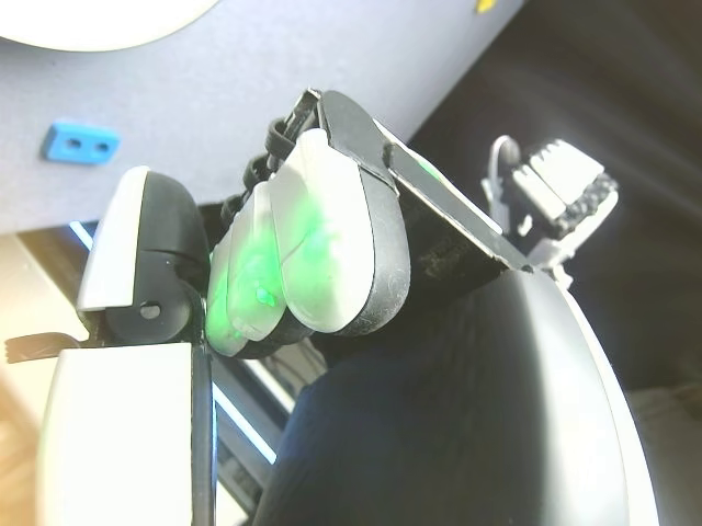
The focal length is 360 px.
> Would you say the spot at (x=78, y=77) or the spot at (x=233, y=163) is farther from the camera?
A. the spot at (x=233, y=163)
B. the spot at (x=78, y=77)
A
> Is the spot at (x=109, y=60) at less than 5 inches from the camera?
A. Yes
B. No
B
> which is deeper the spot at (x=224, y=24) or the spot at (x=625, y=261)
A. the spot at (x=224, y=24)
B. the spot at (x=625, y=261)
B
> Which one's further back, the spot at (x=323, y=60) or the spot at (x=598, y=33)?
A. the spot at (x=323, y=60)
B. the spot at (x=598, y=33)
B
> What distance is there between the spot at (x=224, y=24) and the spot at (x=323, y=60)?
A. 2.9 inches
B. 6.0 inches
B
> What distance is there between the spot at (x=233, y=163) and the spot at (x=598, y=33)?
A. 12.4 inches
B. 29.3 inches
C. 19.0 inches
B
